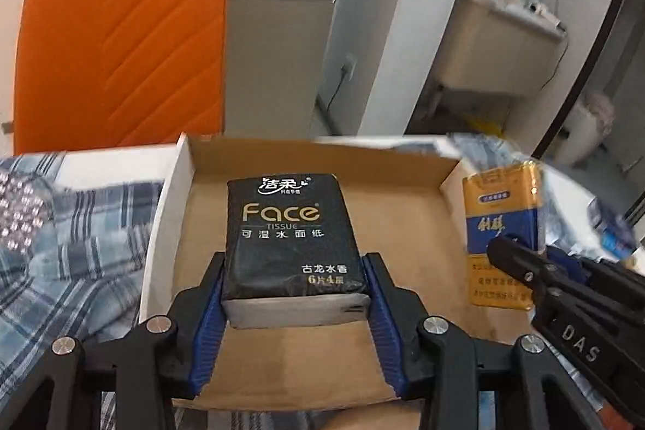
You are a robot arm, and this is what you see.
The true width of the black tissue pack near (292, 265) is 4.4 cm.
